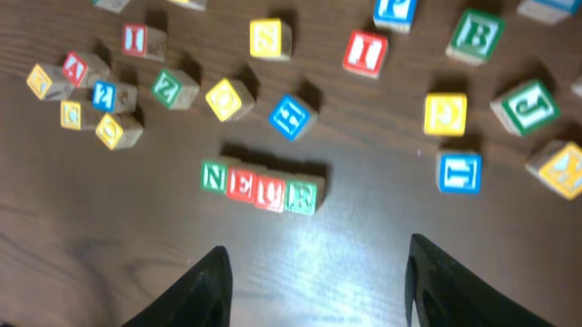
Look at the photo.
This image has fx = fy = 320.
Relative to the blue-framed block located at (459,165), does the gripper go toward or away from it when sliding slightly left in the camera's view? Answer: away from
Which side should I shove the green-faced cube located at (480,28) from, left or right, so it slides out of the frame across the closer side edge? Answer: left
In the camera image, with column numbers increasing leftward, does the blue-framed block located at (459,165) have a smaller or larger column number than the gripper? Answer: smaller
If the photo were rotated 90 degrees clockwise, which would be further left: the yellow block located at (445,103) or the blue-framed block located at (459,165)? Answer: the blue-framed block
